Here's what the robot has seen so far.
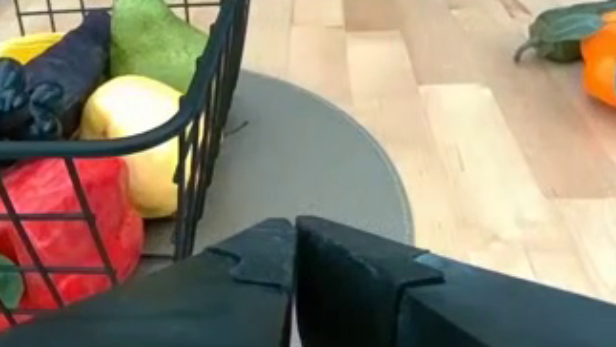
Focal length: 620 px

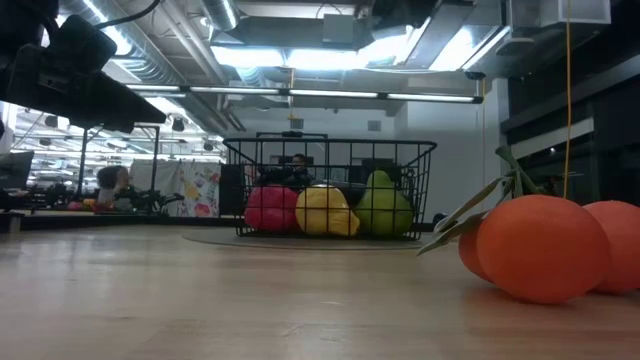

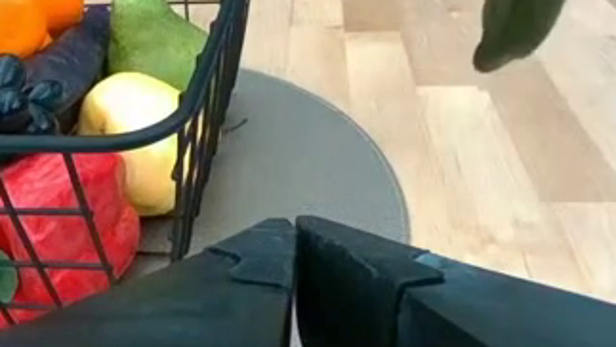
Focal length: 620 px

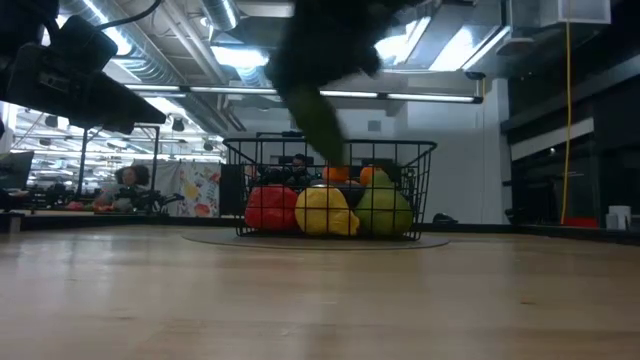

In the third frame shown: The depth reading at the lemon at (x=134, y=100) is 12 inches.
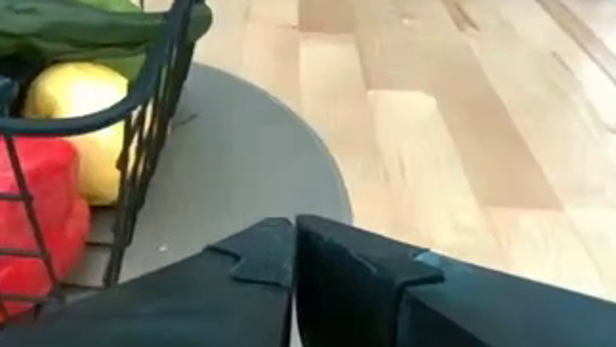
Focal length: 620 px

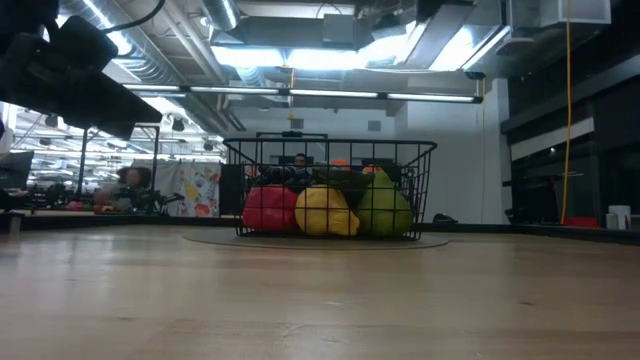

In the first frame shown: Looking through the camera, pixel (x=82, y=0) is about 25 inches away.
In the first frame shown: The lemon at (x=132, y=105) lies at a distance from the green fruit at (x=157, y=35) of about 3 inches.
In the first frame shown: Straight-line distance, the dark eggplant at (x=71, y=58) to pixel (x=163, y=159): 3 inches.
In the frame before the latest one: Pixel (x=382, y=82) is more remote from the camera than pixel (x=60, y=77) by 7 inches.
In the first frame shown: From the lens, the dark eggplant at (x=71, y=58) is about 12 inches away.
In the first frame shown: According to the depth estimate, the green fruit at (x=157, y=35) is 14 inches from the camera.
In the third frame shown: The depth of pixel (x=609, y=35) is 21 inches.
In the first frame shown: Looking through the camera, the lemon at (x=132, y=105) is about 12 inches away.
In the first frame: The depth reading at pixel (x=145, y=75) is 14 inches.
